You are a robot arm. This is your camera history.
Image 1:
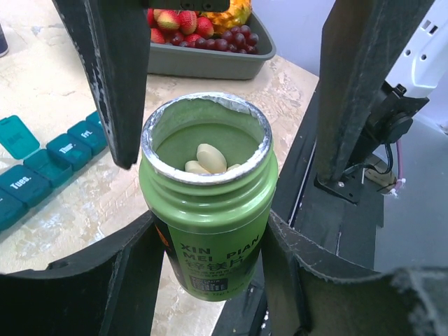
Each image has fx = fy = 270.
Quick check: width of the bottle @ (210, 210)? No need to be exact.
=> 4 cm
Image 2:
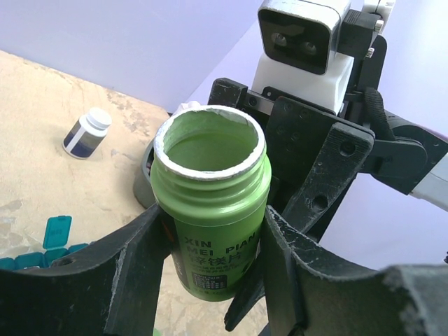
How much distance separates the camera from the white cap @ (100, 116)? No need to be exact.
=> 46 cm
